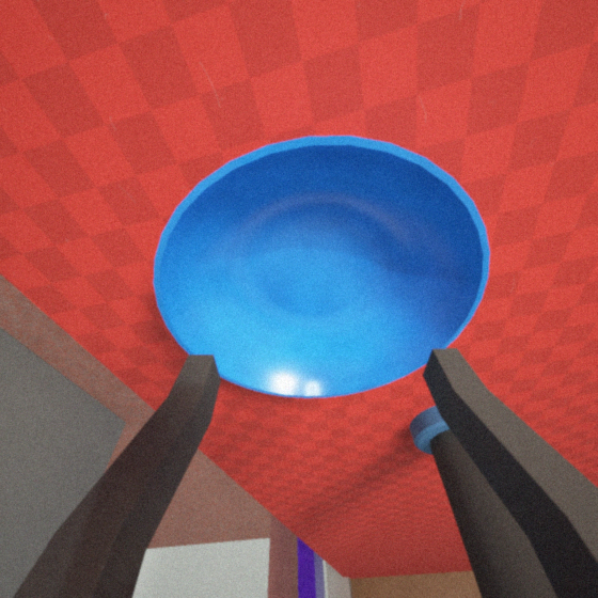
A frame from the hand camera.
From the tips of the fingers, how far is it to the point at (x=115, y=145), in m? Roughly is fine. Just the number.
0.14
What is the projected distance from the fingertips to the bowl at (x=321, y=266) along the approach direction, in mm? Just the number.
79
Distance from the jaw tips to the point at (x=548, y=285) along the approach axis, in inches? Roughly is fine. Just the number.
3
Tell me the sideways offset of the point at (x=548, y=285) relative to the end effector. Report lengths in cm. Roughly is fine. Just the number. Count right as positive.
+16
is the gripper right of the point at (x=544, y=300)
No.
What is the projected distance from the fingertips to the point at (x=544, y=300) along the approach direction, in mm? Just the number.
85
